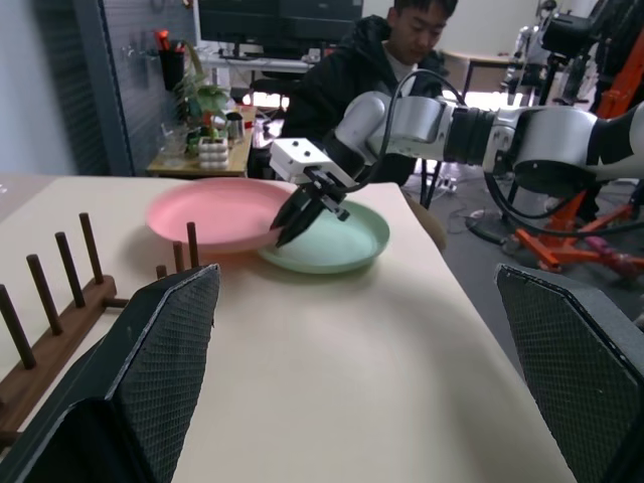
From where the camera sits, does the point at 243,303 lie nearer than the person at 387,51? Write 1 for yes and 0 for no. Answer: 1
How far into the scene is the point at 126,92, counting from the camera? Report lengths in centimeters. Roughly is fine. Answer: Around 99 centimeters
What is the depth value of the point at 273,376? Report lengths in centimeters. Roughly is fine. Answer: Around 34 centimeters
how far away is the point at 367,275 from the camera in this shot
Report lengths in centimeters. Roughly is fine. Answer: Around 48 centimeters
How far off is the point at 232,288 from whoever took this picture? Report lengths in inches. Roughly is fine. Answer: Around 17 inches
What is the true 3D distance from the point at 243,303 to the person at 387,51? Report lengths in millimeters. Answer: Around 887 millimeters
